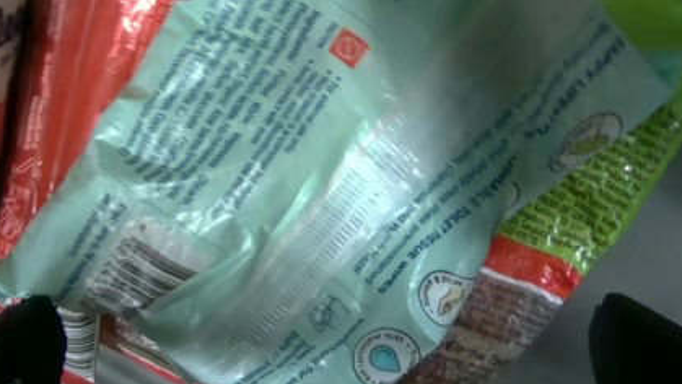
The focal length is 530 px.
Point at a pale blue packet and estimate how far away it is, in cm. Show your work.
Pixel: (391, 72)
Edge pixels: (162, 32), (480, 263)
Span in the image = sqrt((480 - 162)**2 + (263 - 32)**2) = 393 px
Real span ~ 6.9 cm
Depth = focal length * real span / span in the image = 530 * 6.9 / 393 = 9.3 cm
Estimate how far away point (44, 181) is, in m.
0.110
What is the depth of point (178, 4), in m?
0.094
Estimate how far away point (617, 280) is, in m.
0.129
